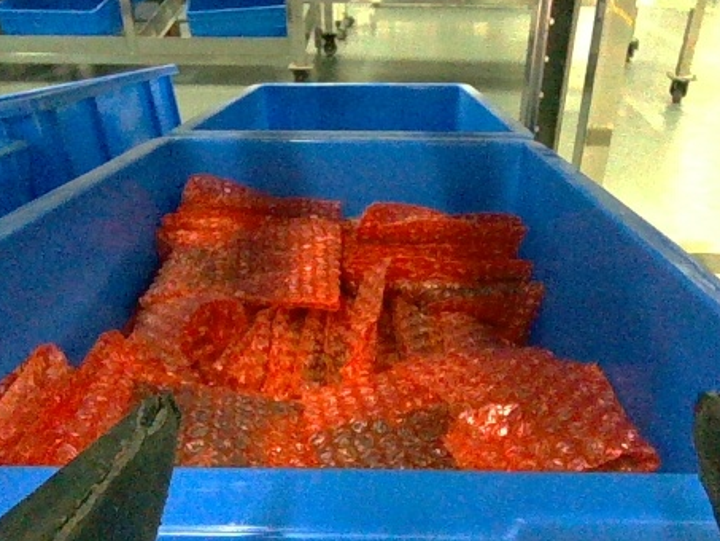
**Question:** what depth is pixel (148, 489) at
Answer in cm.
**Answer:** About 8.9 centimetres

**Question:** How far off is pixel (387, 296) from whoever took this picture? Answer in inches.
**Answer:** About 18.8 inches

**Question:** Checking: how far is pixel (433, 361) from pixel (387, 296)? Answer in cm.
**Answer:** About 14.2 centimetres

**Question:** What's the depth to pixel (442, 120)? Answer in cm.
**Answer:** About 103.5 centimetres

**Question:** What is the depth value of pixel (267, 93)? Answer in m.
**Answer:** About 1.009 metres

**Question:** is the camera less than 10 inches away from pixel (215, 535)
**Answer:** Yes

